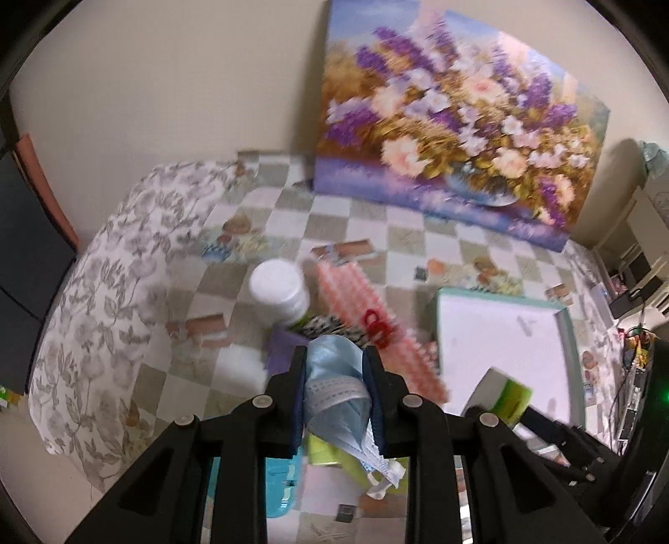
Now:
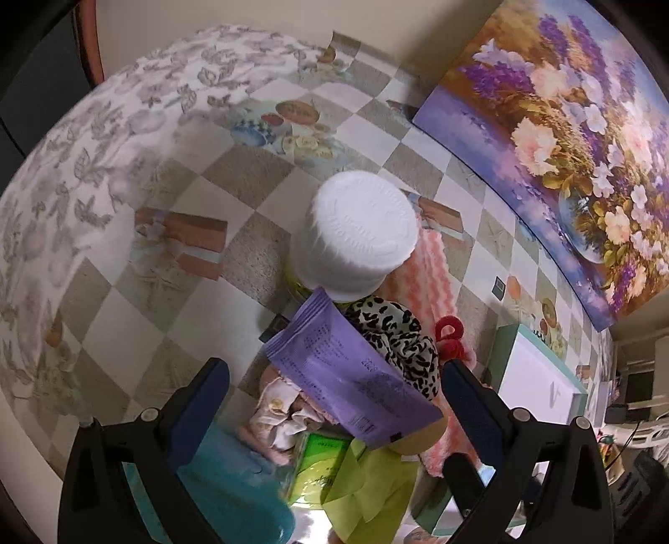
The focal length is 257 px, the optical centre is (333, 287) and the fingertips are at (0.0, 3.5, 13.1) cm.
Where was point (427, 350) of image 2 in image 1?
[353, 333]
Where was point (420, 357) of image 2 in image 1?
[350, 338]
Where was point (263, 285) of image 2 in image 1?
[256, 338]
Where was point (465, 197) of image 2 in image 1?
[369, 225]
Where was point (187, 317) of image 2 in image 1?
[219, 373]
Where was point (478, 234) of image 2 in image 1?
[388, 245]
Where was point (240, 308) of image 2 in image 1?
[247, 356]
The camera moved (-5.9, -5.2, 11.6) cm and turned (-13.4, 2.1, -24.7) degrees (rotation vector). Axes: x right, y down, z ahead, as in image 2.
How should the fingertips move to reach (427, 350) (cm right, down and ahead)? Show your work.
Match in image 1: (353, 333)
Lens distortion: too large to triangulate
Estimated depth ≈ 15.5 cm
Right of the camera ≈ 6.1 cm
Down from the camera ≈ 4.0 cm
From the fingertips = (right, down, depth) − fingertips = (6.1, 4.0, 15.5) − (0.0, 3.5, 13.1) = (6.1, 0.5, 2.4) cm
Would the fingertips close on that exact spot? no
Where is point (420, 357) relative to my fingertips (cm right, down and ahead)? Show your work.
Match in image 1: (350, 338)
Lens distortion: too large to triangulate
Estimated depth ≈ 15.5 cm
Right of the camera ≈ 5.6 cm
Down from the camera ≈ 4.5 cm
From the fingertips = (right, down, depth) − fingertips = (5.6, 4.5, 15.5) − (0.0, 3.5, 13.1) = (5.6, 1.0, 2.4) cm
Would the fingertips close on that exact spot? no
